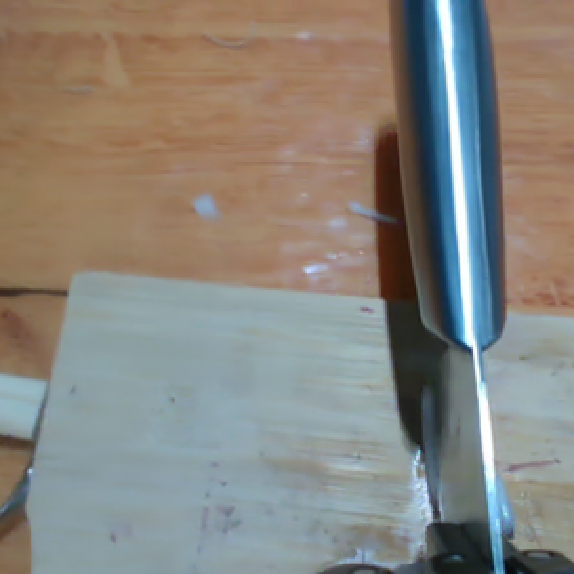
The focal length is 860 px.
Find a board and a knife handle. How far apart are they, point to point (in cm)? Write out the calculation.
Board: pixel (225, 473), depth ≈ 26.7 cm
Knife handle: pixel (460, 231), depth ≈ 18.2 cm
Gap across the image ≈ 8.7 cm
Depth gap = 26.7 − 18.2 = 8.5 cm
Total distance = √(gap across the image² + depth gap²) = √(8.7² + 8.5²) = 12.2 cm
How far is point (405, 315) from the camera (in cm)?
27.9
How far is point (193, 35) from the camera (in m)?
0.328
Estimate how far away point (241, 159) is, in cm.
31.4
